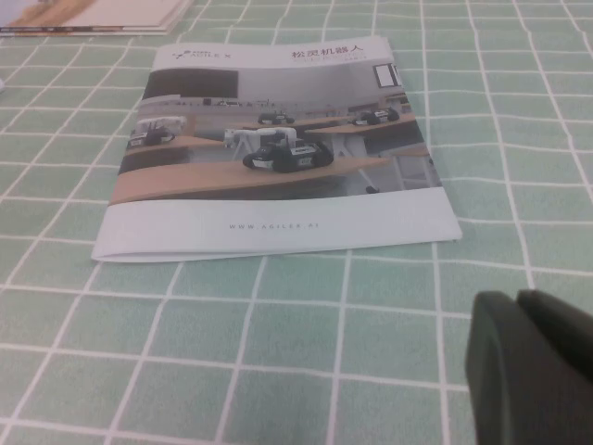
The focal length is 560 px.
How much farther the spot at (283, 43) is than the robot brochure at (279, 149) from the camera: 15.2 cm.
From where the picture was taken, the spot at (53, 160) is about 41.7 cm away.
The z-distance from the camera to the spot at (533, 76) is 47.2 cm.
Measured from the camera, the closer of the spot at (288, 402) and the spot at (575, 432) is the spot at (575, 432).
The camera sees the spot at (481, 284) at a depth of 30.0 cm.
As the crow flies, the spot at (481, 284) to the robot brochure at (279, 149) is 17.4 cm.
